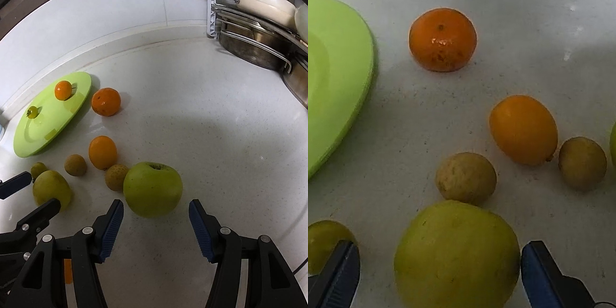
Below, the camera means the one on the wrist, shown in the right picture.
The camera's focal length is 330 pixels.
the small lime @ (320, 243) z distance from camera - 136 millimeters
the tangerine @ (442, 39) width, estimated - 42 millimeters
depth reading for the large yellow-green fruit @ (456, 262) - 110 millimeters
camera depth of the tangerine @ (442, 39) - 186 millimeters
